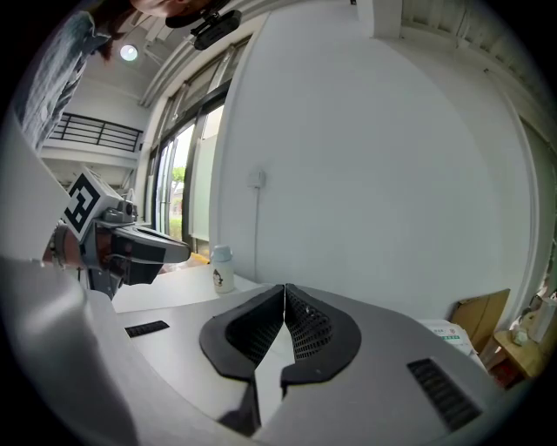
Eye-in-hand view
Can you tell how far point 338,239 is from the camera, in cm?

about 51.5 cm

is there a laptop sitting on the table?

no, there's no laptop on the table.

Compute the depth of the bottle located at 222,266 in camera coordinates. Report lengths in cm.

about 45.6 cm

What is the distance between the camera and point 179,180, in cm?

about 163.1 cm

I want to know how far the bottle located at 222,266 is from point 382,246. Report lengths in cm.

about 62.6 cm

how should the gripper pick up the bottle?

around its body, keeping it upright

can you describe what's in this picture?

a fisheye view of a pale table against a white wall, with black gripper fingers in front, another gripper with a black-and-white marker on the left, a small bottle and a tall window behind.

